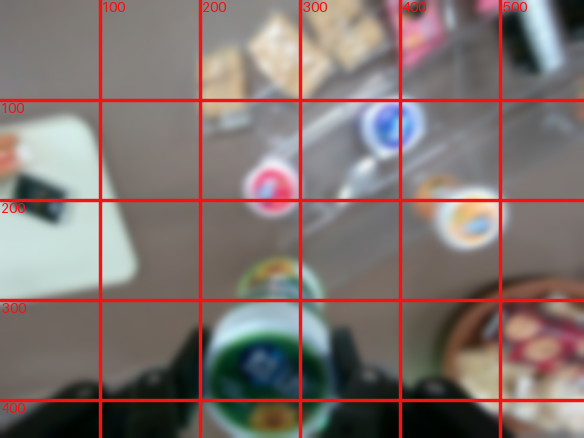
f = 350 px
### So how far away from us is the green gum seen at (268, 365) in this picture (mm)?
128

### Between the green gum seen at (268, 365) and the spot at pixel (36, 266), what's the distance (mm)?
604

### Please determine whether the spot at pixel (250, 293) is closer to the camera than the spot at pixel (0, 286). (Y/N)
Y

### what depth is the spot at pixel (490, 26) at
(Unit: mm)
471

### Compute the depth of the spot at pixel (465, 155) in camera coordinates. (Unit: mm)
521

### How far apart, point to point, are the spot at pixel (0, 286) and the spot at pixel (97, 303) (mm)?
158

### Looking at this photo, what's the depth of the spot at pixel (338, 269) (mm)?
572

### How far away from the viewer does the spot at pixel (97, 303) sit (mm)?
590

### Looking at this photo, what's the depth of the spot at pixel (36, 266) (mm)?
568

